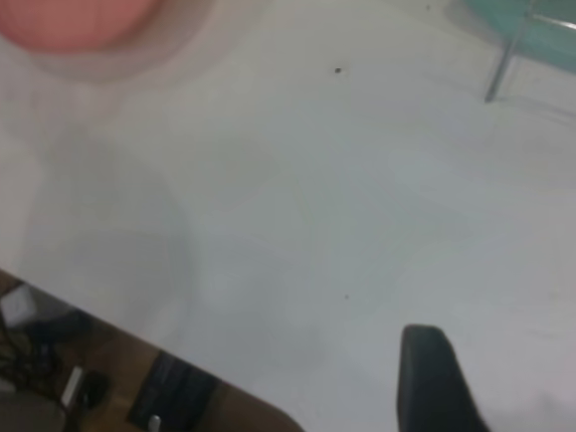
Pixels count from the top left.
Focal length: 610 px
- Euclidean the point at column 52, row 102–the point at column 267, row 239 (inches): 9.3
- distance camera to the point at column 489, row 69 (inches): 17.2
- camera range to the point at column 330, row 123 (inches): 18.0
